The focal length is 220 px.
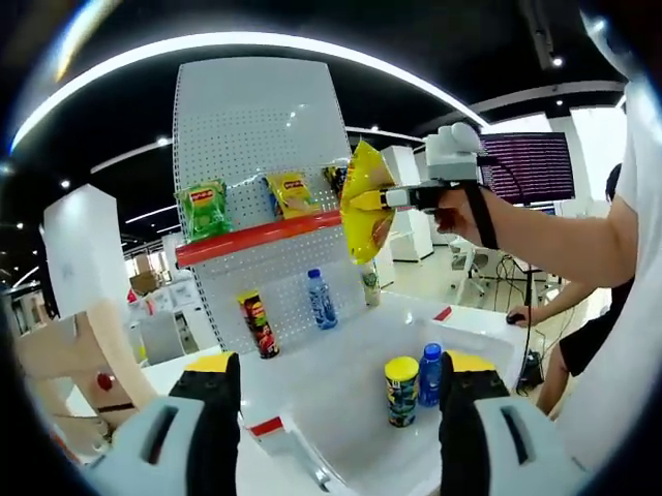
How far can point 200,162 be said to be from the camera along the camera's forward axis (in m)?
0.574

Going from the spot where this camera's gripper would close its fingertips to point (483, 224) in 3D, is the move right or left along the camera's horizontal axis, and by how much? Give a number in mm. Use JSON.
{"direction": "right", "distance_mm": 175}

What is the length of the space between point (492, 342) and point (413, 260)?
4418 millimetres

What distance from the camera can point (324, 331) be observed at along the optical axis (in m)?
0.712

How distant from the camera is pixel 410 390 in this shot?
368mm

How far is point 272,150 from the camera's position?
70.7cm

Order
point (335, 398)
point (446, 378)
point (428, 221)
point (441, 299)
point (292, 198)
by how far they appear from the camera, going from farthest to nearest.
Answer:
point (428, 221), point (441, 299), point (292, 198), point (335, 398), point (446, 378)

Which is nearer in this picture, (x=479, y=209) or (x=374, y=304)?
(x=479, y=209)

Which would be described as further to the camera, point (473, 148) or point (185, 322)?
point (185, 322)

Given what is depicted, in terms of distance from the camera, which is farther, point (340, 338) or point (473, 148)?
point (340, 338)

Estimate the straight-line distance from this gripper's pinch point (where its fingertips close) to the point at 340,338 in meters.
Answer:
0.566

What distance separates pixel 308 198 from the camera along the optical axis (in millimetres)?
619

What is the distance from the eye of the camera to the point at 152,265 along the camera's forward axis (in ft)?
13.256

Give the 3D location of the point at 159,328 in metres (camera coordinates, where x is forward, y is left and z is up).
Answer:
(1.188, 1.387, -0.596)

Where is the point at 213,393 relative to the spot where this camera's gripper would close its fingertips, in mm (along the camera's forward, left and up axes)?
(-62, 47, -6)

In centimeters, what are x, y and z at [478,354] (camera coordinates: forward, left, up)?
(37.5, -31.4, -23.3)

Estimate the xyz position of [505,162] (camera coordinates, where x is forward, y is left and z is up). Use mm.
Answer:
(759, -806, 429)

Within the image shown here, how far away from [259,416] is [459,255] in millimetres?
2696

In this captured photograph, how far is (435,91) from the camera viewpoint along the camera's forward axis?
6.141 feet

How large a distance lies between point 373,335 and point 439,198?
496 millimetres

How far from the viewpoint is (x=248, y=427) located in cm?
31.2

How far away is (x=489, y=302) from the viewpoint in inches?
82.71

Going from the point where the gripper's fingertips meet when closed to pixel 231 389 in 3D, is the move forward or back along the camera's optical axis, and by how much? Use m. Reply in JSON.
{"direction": "back", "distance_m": 0.050}

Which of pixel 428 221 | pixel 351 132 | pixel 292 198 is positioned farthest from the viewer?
pixel 428 221

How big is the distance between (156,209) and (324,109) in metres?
5.221

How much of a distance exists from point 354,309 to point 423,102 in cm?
373.1

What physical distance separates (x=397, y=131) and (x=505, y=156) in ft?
12.354
